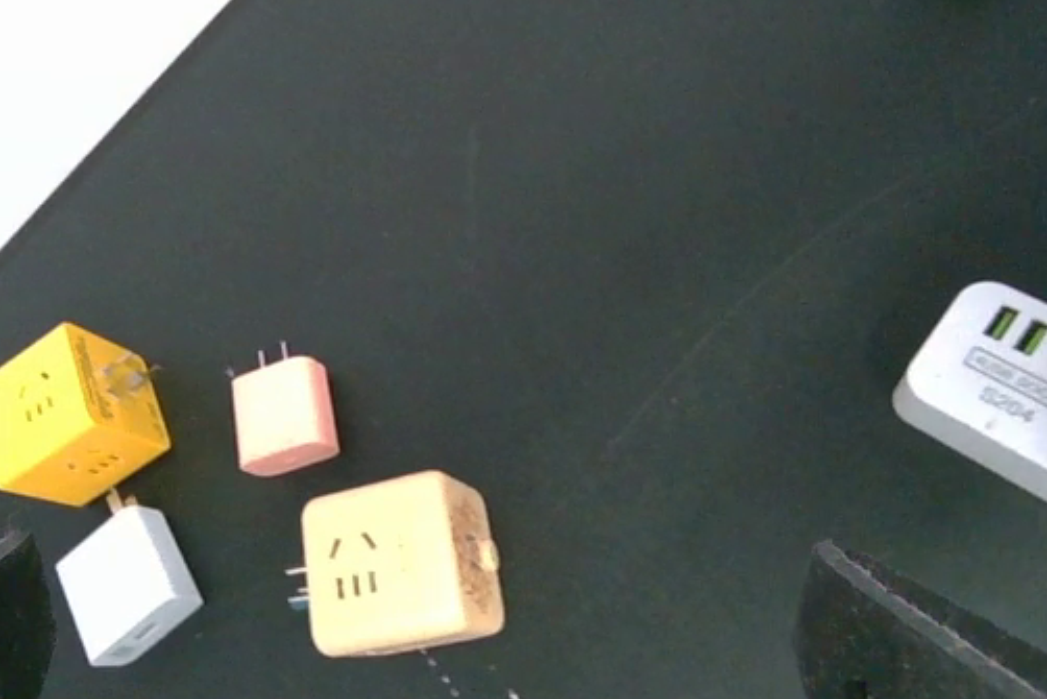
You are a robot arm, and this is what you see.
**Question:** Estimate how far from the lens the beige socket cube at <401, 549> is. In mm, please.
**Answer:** 288 millimeters

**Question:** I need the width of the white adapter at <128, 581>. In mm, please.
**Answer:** 52 millimeters

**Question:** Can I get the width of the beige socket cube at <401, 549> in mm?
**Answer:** 71 millimeters

